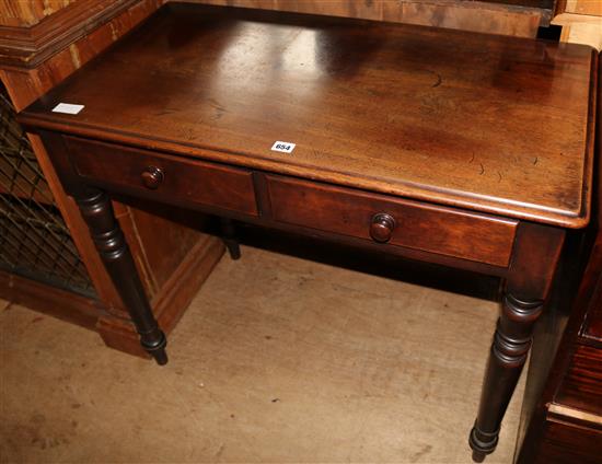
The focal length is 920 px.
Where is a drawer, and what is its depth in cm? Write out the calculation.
Position in the image: (392, 221)
Endpoints: (269, 195), (512, 243)
Apparent size = sqrt((512 - 269)^2 + (243 - 195)^2) = 248 px
Actual size: about 41.2 cm
Depth = focal length * actual size / apparent size = 920 * 41.2 / 248 = 152.8 cm
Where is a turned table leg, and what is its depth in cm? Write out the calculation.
Position in the image: (514, 328)
Endpoints: (477, 460), (543, 225)
Apparent size = sqrt((543 - 477)^2 + (460 - 225)^2) = 244 px
Actual size: about 41.3 cm
Depth = focal length * actual size / apparent size = 920 * 41.3 / 244 = 155.7 cm
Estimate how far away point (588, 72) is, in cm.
165.4
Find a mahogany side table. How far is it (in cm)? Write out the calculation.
Position in the image: (339, 149)
Endpoints: (37, 101), (589, 188)
Apparent size = sqrt((589 - 37)^2 + (188 - 101)^2) = 559 px
Actual size: about 98.5 cm
Depth = focal length * actual size / apparent size = 920 * 98.5 / 559 = 162.1 cm
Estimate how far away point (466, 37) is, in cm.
179.0
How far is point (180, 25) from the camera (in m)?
1.94
